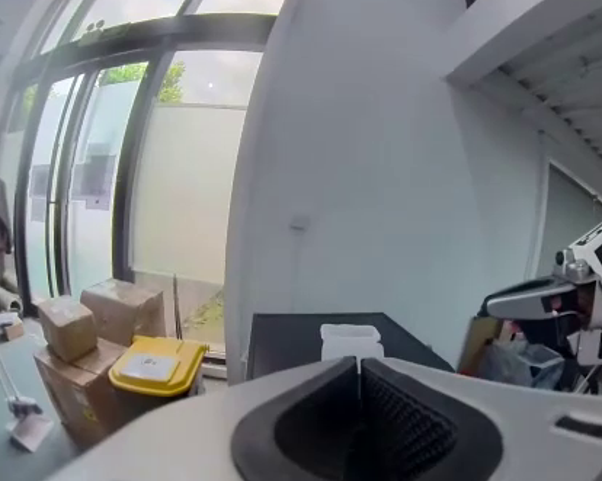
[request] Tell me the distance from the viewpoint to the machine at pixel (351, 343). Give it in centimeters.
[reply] 53.4 cm.
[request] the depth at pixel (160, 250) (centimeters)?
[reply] 152.6 cm.
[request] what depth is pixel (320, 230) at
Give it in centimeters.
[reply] 121.5 cm.
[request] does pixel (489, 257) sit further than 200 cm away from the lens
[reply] No.
